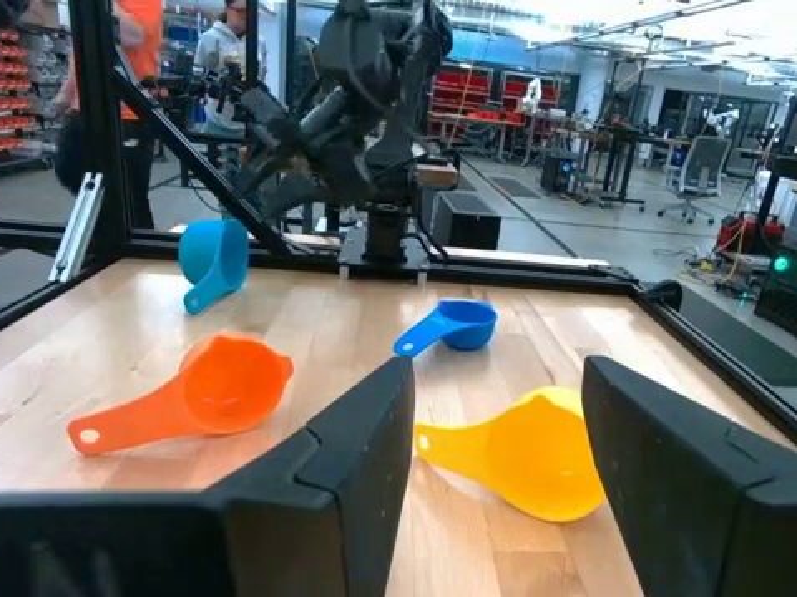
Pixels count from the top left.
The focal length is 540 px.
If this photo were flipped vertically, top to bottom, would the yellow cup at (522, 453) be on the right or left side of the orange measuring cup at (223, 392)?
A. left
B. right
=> B.
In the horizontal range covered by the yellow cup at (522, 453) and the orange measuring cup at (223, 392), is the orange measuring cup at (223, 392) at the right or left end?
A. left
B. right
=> A.
